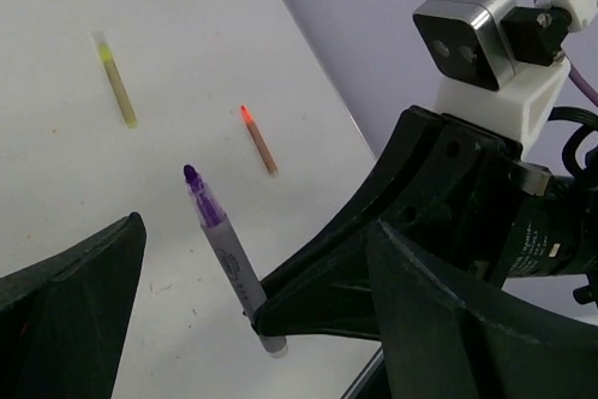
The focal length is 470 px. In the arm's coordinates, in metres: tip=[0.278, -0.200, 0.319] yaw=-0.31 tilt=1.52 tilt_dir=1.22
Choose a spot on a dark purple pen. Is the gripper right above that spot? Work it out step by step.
Dark purple pen: at (216, 225)
Going straight down, the gripper lands at: (4, 381)
Error right in the image ≈ 0.002 m
Error up in the image ≈ 0.015 m
Image right, in the arm's axes = (cos(yaw), sin(yaw)) = (cos(-0.31), sin(-0.31)) = (0.952, -0.305)
Image up, in the arm's axes = (-sin(yaw), cos(yaw)) = (0.305, 0.952)
Move = error right × image right + error up × image up = 0.002 × (0.952, -0.305) + 0.015 × (0.305, 0.952) = (0.006, 0.014) m
Target = tip + move = (0.278, -0.200) + (0.006, 0.014) = (0.284, -0.186) m
Distance to move = √(0.006² + 0.014²) = 0.015 m
Lined up (within 0.02 m)? 0.015 < 0.02, so yes
